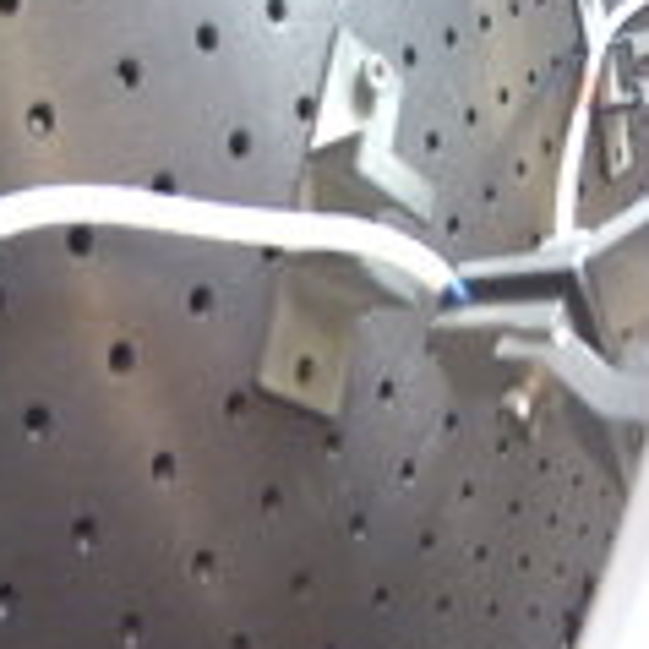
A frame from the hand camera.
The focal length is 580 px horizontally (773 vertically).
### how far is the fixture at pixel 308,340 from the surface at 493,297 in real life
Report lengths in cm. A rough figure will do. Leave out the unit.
6

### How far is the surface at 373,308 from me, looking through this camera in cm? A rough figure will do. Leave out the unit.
17

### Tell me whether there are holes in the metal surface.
Yes, the metal surface is covered with rows of holes.

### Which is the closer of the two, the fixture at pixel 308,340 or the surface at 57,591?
surface at 57,591

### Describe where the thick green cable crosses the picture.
The thick cable is white, not green, and it runs from the left edge toward the metal parts on the right.

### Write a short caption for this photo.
A white cable runs past metal brackets on a surface dotted with holes.

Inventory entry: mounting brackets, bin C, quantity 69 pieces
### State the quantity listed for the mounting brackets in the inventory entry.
69 pieces

